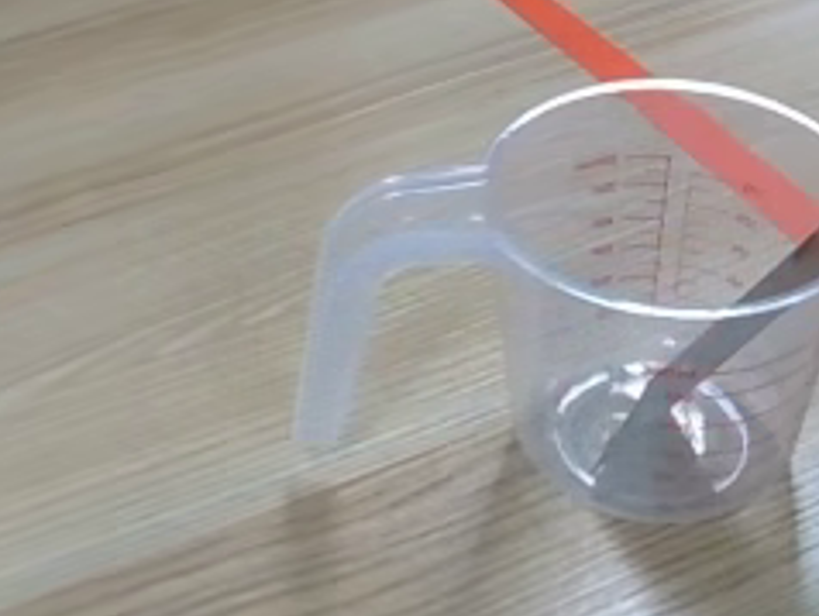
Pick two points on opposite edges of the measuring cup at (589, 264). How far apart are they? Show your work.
Actual size ≈ 10.2 cm
Endpoints: (546, 468), (628, 85)
Apparent size = √((628 − 546)² + (468 − 85)²) = 392 px
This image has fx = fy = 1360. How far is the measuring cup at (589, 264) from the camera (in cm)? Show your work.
Depth = focal length × actual size / apparent size = 1360 × 10.2 / 392 = 35.4 cm
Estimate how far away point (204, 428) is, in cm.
39.1
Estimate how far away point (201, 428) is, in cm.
39.1
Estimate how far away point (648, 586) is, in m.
0.331
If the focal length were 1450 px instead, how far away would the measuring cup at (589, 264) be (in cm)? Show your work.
Depth = focal length × actual size / apparent size = 1450 × 10.2 / 392 = 37.7 cm
